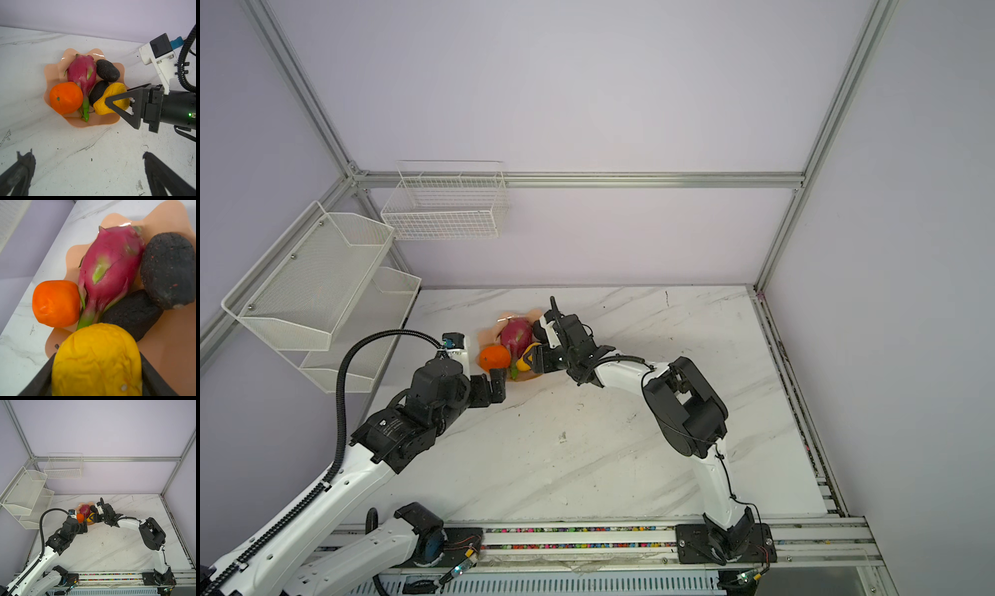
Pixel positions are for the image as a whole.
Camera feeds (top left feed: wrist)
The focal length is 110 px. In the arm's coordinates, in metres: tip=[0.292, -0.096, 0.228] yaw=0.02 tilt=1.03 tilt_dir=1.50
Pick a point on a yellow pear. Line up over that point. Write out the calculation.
Yellow pear: at (101, 106)
Where the gripper would land: (77, 166)
Gap right in the picture ≈ 0.038 m
Gap up in the picture ≈ 0.100 m
Picture right, in the arm's axes = (cos(yaw), sin(yaw)) = (cos(0.02), sin(0.02)) = (1.000, 0.020)
Picture up, in the arm's axes = (-sin(yaw), cos(yaw)) = (-0.020, 1.000)
Move = gap right × picture right + gap up × picture up = 0.038 × (1.000, 0.020) + 0.100 × (-0.020, 1.000) = (0.036, 0.101) m
Target = tip + move = (0.292, -0.096) + (0.036, 0.101) = (0.328, 0.005) m
Distance to move = √(0.036² + 0.101²) = 0.107 m
Already lined up (within 0.02 m)? 0.107 ≥ 0.02, so no
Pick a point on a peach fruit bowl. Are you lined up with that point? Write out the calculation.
Peach fruit bowl: at (80, 124)
Where the gripper would land: (77, 166)
Gap right in the picture ≈ -0.002 m
Gap up in the picture ≈ 0.078 m
Picture right, in the arm's axes = (cos(yaw), sin(yaw)) = (cos(0.02), sin(0.02)) = (1.000, 0.020)
Picture up, in the arm's axes = (-sin(yaw), cos(yaw)) = (-0.020, 1.000)
Move = gap right × picture right + gap up × picture up = -0.002 × (1.000, 0.020) + 0.078 × (-0.020, 1.000) = (-0.004, 0.078) m
Target = tip + move = (0.292, -0.096) + (-0.004, 0.078) = (0.288, -0.018) m
Distance to move = √((-0.004)² + 0.078²) = 0.078 m
Lined up (within 0.02 m)? 0.078 ≥ 0.02, so no
